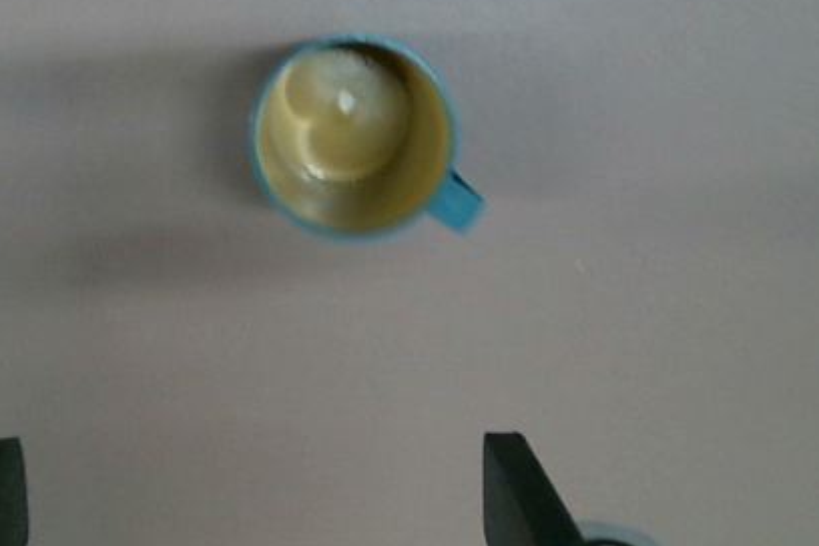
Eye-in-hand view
Is your hand currently to the right of the cup at (352, 131)? (Y/N) -> N
In the photo, do the fingertips sit to the right or to the left of the handle at (454, 203)? -> left
